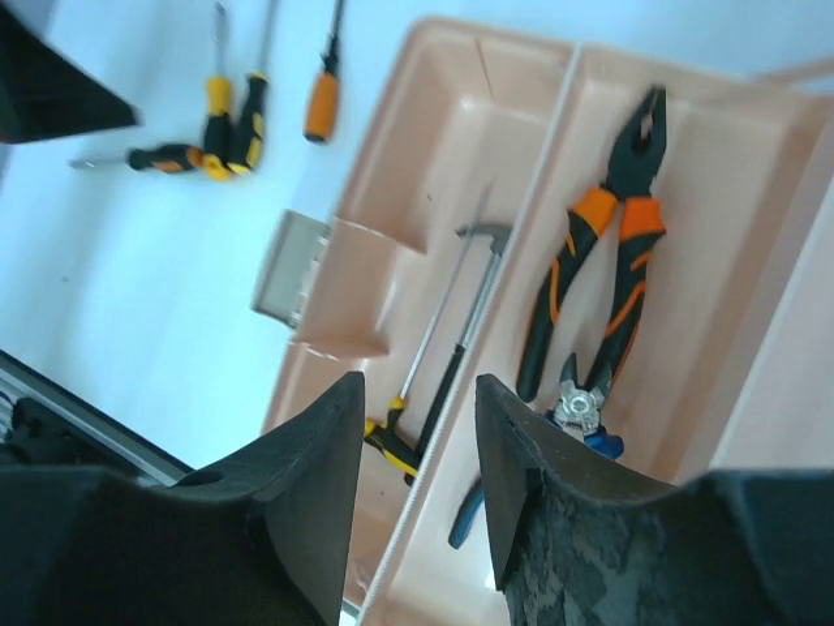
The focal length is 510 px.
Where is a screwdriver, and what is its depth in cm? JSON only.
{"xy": [248, 142], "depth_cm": 51.0}
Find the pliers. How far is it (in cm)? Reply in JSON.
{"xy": [639, 150], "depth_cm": 29.6}
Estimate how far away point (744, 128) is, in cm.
28.7
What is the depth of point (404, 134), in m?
0.415
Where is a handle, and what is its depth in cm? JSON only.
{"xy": [641, 227], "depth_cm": 28.7}
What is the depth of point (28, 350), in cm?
63.1
